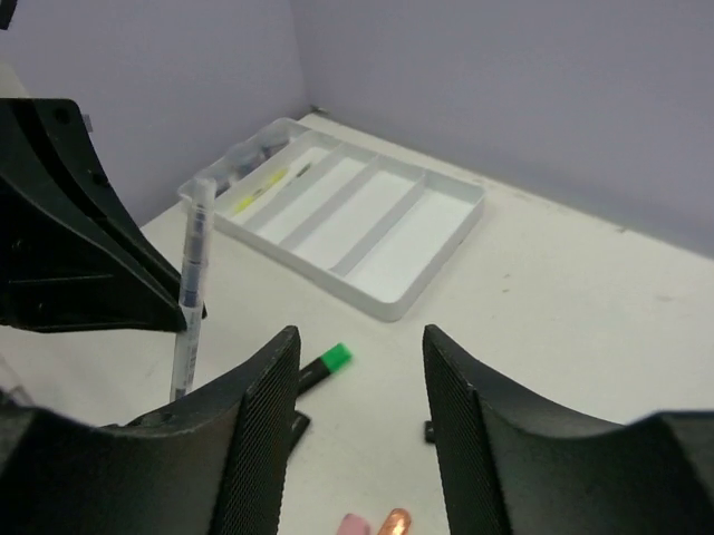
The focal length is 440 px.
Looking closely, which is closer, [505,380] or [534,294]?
[505,380]

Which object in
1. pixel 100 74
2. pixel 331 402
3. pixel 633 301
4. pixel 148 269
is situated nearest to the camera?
pixel 148 269

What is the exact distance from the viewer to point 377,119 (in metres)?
0.875

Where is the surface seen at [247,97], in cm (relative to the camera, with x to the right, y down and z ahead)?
(-23.3, -34.8, 85.7)

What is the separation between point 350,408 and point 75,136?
1.287 feet

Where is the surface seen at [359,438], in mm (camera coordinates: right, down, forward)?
(-7, 180, 481)

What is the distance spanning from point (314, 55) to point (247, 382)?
90.6cm

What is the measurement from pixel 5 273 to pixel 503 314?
51.4 cm

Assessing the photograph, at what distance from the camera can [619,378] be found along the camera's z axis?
50.1 centimetres

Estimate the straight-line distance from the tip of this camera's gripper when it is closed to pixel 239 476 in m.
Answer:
0.076

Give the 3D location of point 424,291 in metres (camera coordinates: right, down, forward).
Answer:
(0.081, 0.024, 0.608)

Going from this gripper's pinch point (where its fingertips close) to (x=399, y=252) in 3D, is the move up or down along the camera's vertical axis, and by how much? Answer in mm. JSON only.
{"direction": "up", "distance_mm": 51}

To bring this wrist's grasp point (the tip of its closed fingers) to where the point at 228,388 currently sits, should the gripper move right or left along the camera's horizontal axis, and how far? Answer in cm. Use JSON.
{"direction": "left", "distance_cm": 2.8}

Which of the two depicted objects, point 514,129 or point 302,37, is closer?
point 514,129

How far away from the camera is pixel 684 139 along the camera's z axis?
1.813 ft

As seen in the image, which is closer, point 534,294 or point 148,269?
point 148,269

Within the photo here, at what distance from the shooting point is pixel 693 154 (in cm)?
55.7

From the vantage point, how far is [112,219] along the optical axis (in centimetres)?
19.4

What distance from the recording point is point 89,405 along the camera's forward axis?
0.533 meters

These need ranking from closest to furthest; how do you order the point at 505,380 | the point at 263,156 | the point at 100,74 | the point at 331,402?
the point at 505,380, the point at 331,402, the point at 100,74, the point at 263,156

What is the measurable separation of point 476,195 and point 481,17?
252mm

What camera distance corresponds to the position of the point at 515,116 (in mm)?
679

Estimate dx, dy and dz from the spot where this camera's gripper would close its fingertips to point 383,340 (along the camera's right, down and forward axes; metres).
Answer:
(0.024, 0.067, 0.412)

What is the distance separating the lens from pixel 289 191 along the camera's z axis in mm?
743

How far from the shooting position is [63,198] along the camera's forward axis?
18.0 centimetres

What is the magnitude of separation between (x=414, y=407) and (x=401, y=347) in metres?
0.081

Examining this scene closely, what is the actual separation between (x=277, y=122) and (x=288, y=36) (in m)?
0.178
